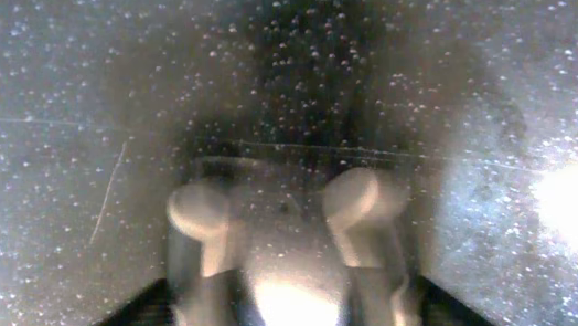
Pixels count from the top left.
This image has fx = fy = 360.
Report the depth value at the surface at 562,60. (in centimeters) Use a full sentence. The range from the camera to the surface at 562,60 is 7.7 centimeters.
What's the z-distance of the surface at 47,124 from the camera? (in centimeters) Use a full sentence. The distance from the camera to the surface at 47,124 is 8.2 centimeters.
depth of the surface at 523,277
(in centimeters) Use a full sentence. Relative to the camera, the surface at 523,277 sits at a depth of 9.6 centimeters.
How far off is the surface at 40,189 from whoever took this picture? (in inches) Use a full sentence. Measured from the camera, the surface at 40,189 is 3.5 inches away.
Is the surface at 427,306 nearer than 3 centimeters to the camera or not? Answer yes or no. No
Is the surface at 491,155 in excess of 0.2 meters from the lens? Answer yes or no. No
